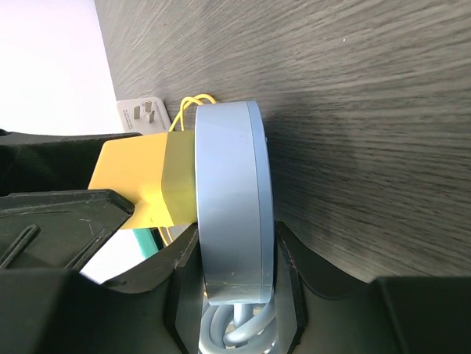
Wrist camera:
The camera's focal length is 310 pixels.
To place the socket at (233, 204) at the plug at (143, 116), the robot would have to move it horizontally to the left in the image.
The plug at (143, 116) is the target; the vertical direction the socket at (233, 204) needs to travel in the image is up.
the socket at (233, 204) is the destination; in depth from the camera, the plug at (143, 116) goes closer
